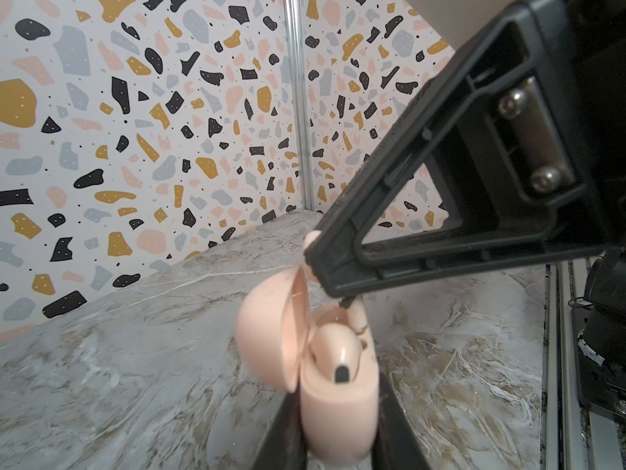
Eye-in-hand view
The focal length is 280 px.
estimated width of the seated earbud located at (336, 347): 1.3 cm
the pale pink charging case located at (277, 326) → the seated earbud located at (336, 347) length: 1.6 cm
